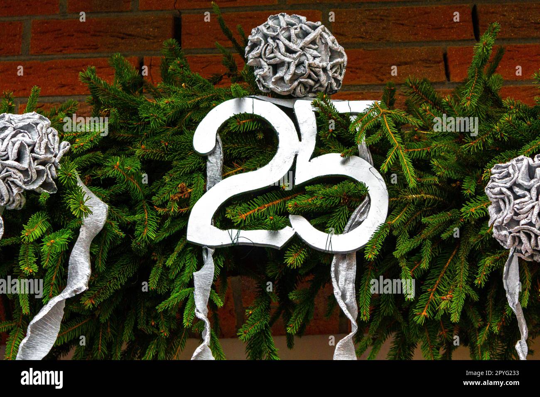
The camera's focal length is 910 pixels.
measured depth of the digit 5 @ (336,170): 4.1 feet
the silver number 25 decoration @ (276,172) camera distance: 4.2 feet
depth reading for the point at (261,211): 4.1 feet
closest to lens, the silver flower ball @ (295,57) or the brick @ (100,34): the silver flower ball
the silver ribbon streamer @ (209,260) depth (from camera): 4.1 feet
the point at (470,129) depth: 4.1 feet
